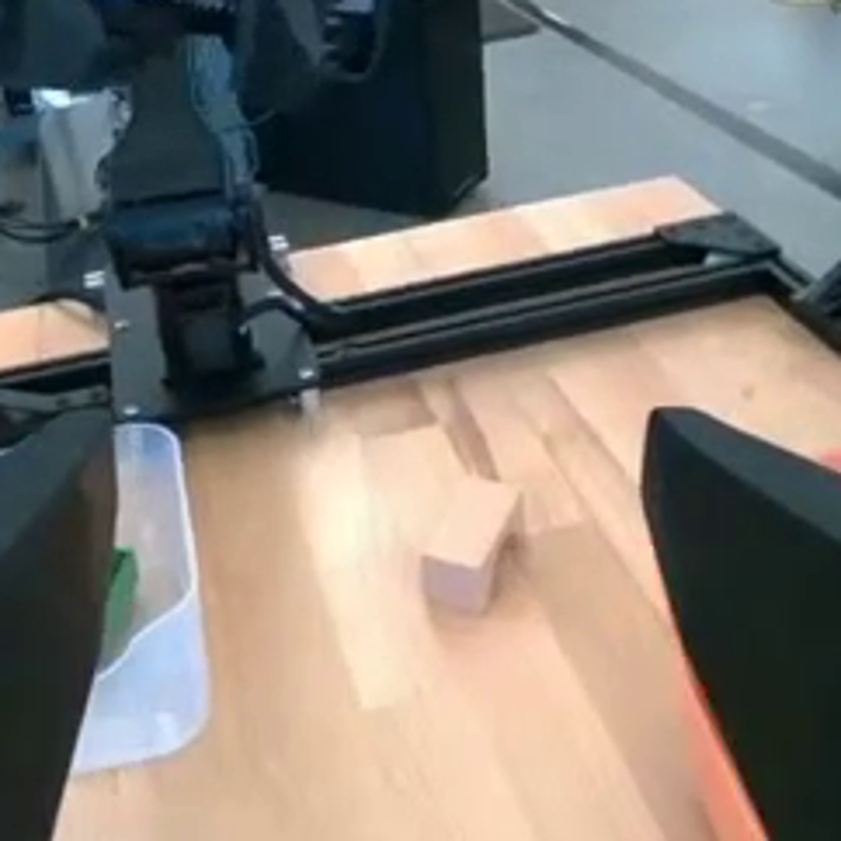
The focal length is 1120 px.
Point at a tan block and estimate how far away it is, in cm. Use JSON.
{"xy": [474, 540], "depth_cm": 51.1}
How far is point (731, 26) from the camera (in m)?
3.610
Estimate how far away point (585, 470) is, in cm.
58.1
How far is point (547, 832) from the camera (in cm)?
40.9
